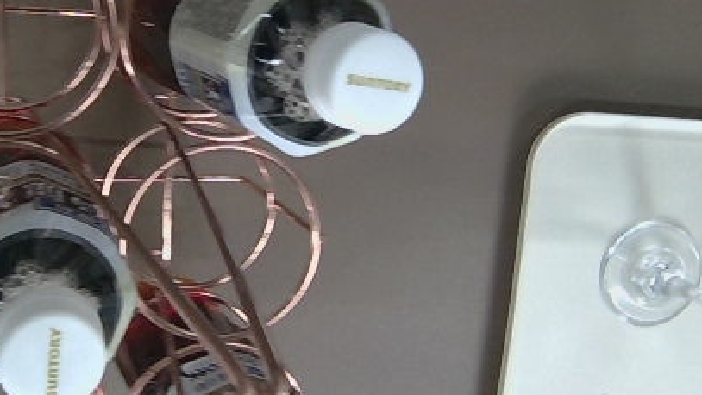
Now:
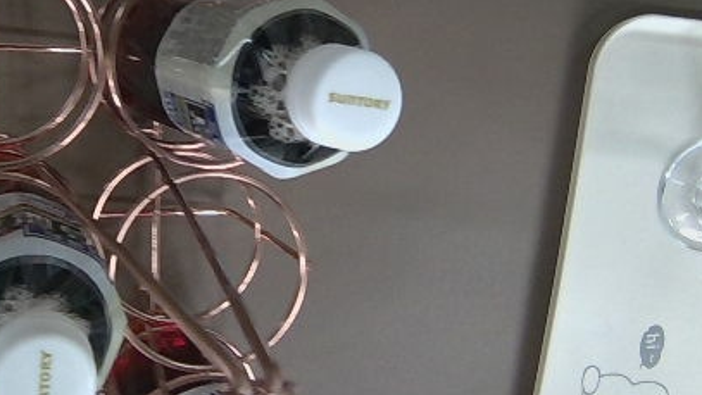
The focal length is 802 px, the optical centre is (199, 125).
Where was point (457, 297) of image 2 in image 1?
[412, 377]
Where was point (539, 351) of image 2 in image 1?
out of view
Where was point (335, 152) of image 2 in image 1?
moved
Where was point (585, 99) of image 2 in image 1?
[527, 191]
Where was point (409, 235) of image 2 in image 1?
[364, 322]
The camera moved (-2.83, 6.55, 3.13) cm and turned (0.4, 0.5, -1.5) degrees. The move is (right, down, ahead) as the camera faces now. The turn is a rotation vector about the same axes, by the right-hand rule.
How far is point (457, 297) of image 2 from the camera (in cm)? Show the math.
Same point in image 1: (412, 377)
Lens distortion: small
With the camera's turn undone = (412, 377) rotated by (-0.4, -0.5, 1.5) degrees = (398, 388)
Parallax in y = 388 - 297 = 91 px
Pixels from centre = 388 - 125 = 263 px
Depth = (focal length · move down - pixels from centre · move ahead) / parallax = (802 · 6.55 - 263 · 3.13) / 91 = (5253.1 - 823.19) / 91 = 4429.91 / 91 = 48.7 cm
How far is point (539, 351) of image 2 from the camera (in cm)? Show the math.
Same point in image 1: out of view, so can't triangulate
Estimated depth ≈ 49.7 cm
